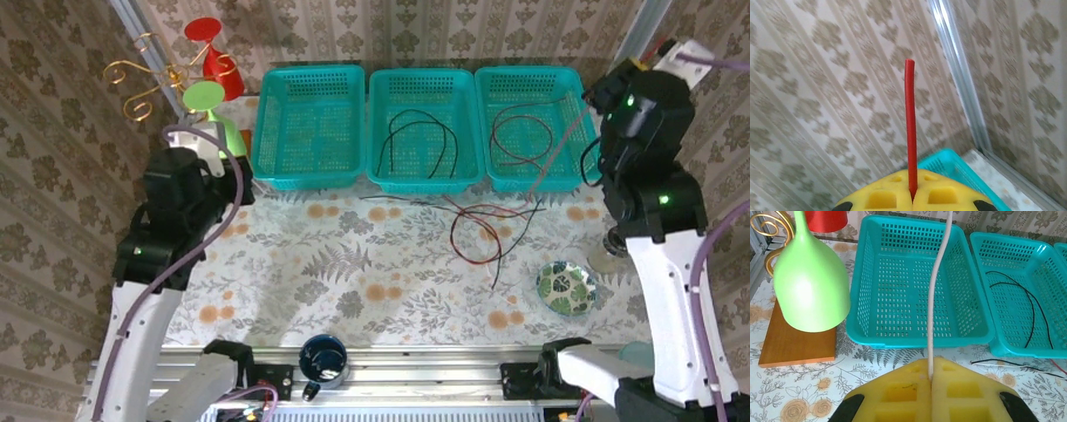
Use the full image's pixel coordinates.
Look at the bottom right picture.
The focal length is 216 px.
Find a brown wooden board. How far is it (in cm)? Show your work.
Pixel: (794, 348)
Edges: (766, 333), (835, 352)
Apparent size = √((835 - 766)² + (352 - 333)²) = 72 px
Actual size ≈ 13.1 cm
Depth = focal length · actual size / apparent size = 216 · 13.1 / 72 = 39.3 cm
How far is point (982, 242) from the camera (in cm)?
60.4
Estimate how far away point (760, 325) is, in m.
0.417
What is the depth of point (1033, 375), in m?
0.471
